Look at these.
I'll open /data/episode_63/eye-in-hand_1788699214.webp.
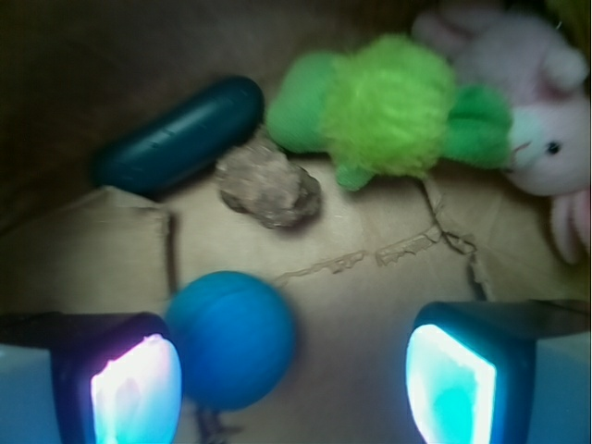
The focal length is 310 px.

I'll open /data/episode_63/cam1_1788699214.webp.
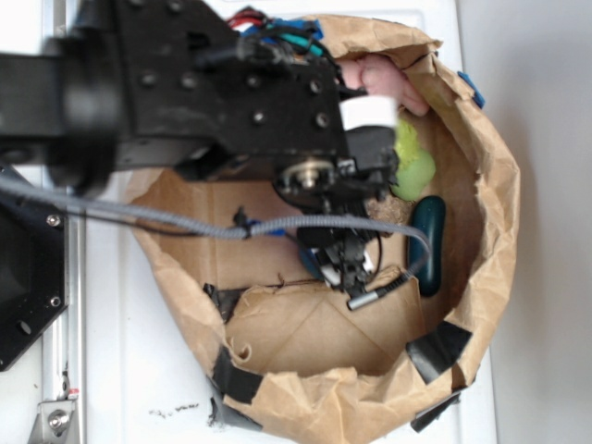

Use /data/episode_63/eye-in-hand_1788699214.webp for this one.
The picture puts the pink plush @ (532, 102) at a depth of 8.3 centimeters.
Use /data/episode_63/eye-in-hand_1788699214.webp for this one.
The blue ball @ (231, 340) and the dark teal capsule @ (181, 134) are 7.1 centimeters apart.
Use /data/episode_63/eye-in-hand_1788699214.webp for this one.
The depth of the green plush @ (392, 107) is 7.8 centimeters.
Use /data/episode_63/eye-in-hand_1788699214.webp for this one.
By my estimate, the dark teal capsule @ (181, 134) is 10.6 centimeters from the camera.
